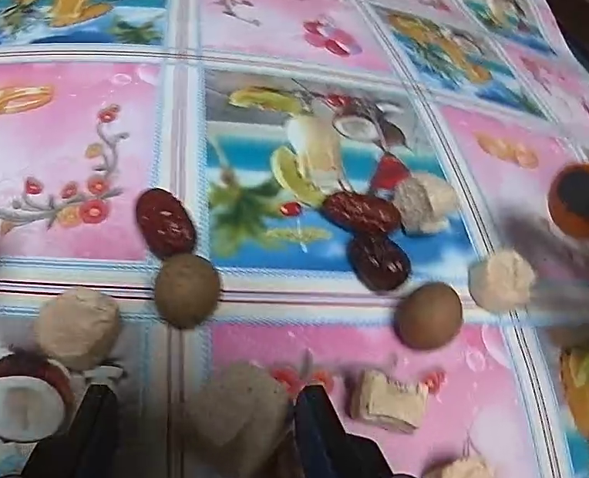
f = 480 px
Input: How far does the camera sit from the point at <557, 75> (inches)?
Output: roughly 16.7 in
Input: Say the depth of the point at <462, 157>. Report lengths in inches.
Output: roughly 10.1 in
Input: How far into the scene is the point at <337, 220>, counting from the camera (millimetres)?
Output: roughly 192 mm
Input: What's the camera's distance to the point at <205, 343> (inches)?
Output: roughly 5.9 in
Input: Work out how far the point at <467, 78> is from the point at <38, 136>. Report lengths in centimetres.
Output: roughly 29.2 cm
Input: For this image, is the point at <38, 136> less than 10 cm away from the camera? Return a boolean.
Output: false
